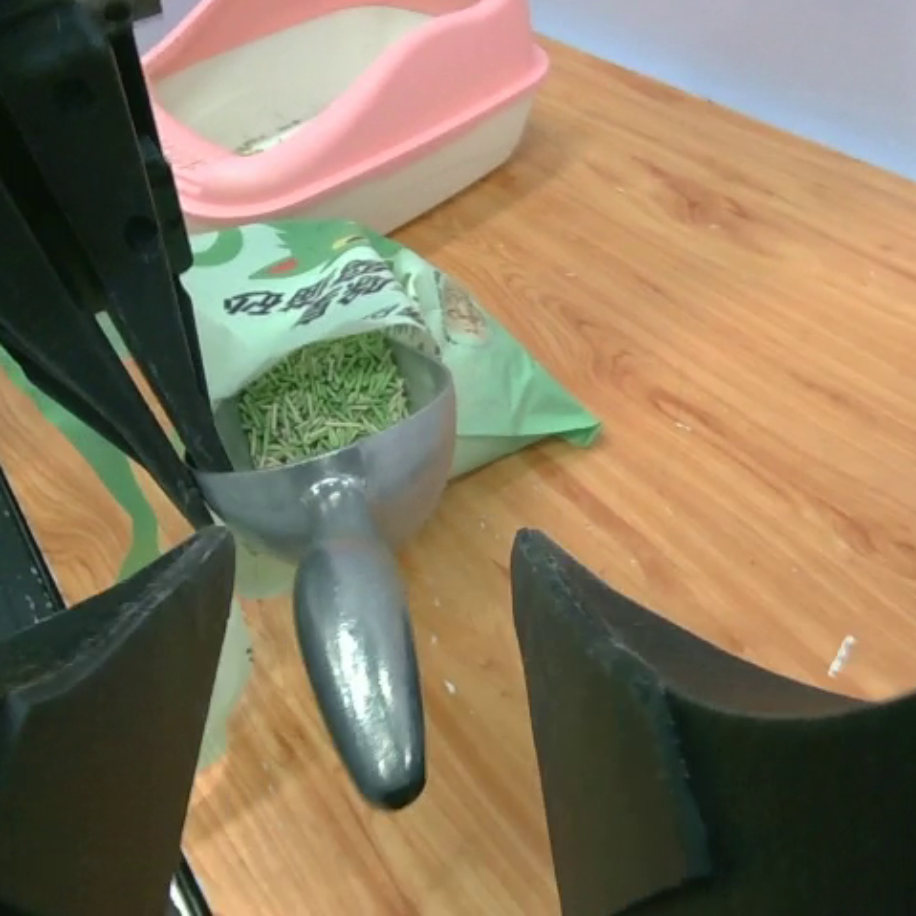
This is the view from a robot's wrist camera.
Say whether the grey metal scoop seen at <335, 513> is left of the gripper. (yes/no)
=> Yes
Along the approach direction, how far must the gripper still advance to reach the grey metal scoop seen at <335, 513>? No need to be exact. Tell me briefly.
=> The grey metal scoop seen at <335, 513> is 26mm ahead.
